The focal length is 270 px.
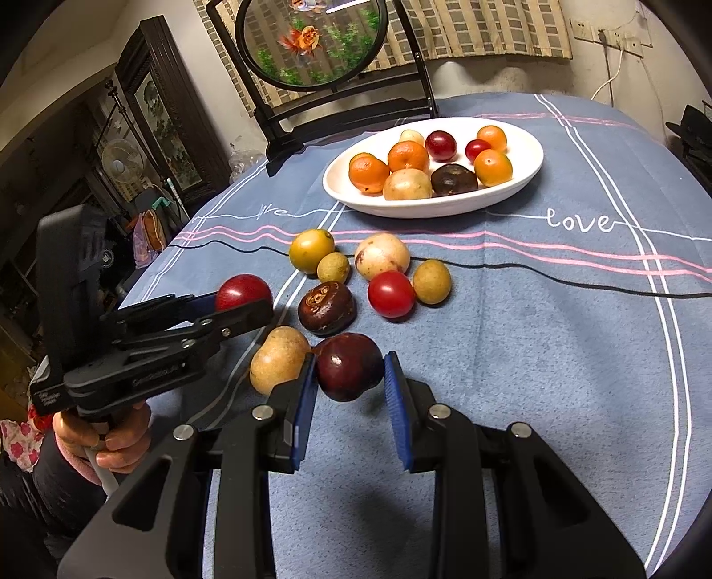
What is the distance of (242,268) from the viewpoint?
29.3 cm

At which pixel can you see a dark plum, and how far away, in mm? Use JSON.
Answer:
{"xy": [349, 365], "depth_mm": 107}

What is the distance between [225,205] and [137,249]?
1.87 metres

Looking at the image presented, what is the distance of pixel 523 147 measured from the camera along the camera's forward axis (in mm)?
236

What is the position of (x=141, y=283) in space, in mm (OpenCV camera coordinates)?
(-386, -14, 390)

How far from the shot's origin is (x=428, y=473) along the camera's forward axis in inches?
4.23

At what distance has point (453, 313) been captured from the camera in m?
0.17

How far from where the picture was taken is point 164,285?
355 mm

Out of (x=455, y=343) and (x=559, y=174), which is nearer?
(x=455, y=343)

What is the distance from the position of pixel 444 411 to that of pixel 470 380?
0.07 m

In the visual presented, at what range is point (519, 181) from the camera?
0.18 m

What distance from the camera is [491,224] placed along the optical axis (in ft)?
0.66

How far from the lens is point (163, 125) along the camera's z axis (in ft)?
3.79

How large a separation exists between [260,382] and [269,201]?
0.32 metres

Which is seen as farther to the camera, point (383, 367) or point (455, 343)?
point (455, 343)

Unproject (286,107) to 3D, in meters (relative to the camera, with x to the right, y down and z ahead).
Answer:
(-0.329, -0.909, 1.109)

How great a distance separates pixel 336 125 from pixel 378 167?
0.30 m

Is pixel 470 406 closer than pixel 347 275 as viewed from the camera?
Yes
